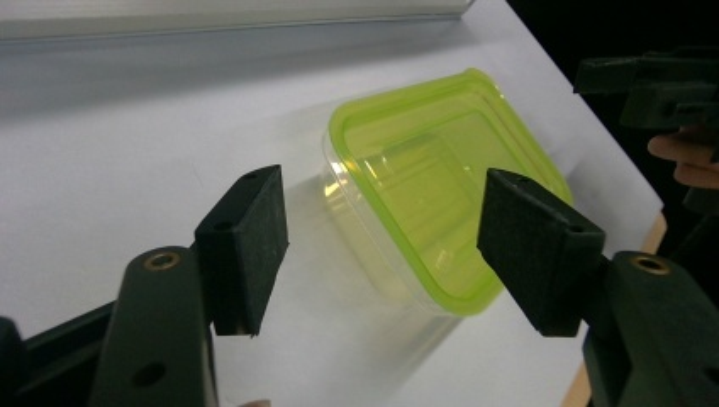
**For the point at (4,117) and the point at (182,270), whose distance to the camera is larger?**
point at (4,117)

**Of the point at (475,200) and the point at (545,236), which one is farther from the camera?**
point at (475,200)

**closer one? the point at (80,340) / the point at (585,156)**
point at (80,340)

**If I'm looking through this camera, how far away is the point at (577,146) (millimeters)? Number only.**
400

